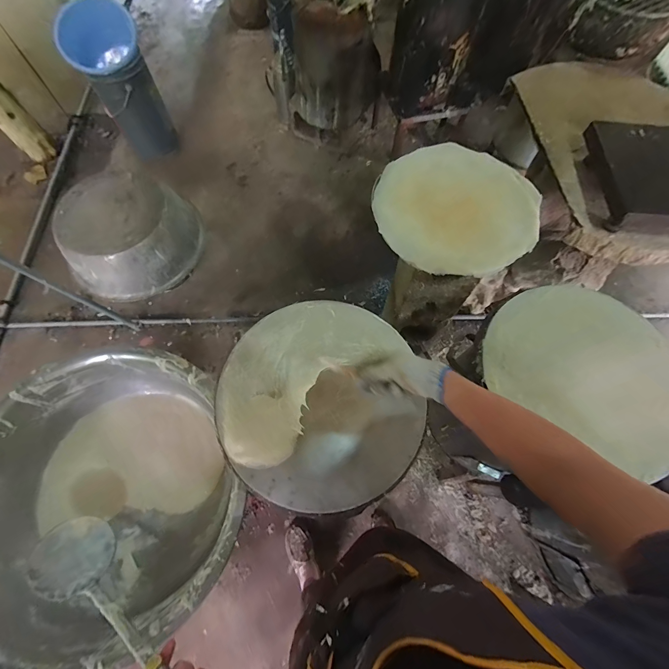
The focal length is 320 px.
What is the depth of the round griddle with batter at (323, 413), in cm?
61.3
